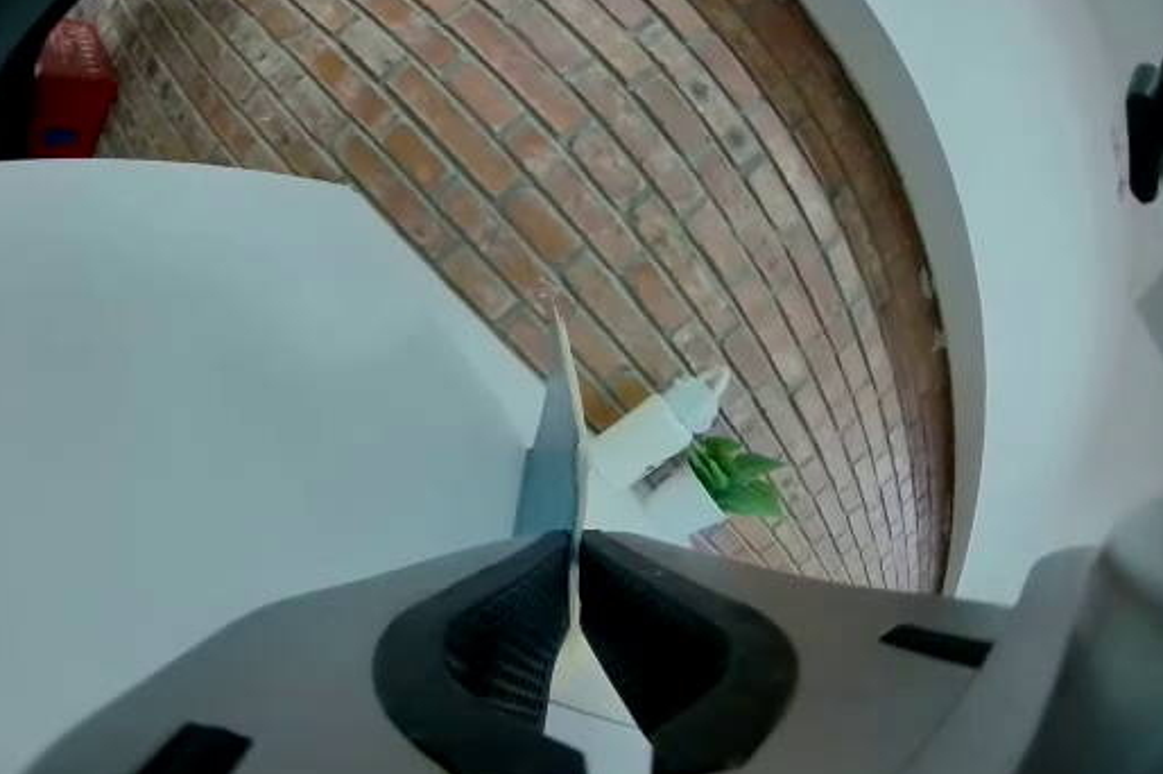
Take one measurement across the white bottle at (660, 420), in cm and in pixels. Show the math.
True size ~ 8.3 cm
Opposite edges: (646, 399), (681, 449)
Apparent size = sqrt((681 - 646)**2 + (449 - 399)**2) = 61 px
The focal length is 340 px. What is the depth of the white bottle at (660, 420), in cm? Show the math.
Depth = focal length * true size / apparent size = 340 * 8.3 / 61 = 46.3 cm
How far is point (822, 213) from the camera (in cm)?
46.2
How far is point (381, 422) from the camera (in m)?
0.21
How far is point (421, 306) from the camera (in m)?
0.37
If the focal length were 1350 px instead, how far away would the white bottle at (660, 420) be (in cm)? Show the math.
Depth = focal length * true size / apparent size = 1350 * 8.3 / 61 = 183.7 cm
